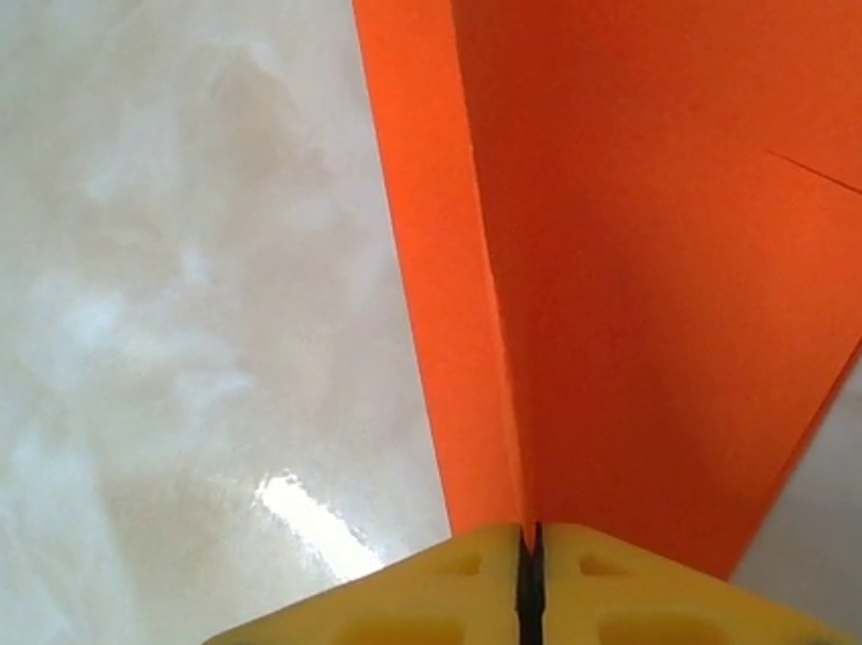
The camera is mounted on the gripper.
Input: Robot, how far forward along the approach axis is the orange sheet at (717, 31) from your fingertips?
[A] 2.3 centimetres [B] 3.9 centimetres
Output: [B]
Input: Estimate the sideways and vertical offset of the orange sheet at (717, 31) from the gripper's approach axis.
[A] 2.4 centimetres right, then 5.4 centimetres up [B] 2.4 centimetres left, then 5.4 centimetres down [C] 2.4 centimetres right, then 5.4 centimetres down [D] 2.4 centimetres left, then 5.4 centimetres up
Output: [A]
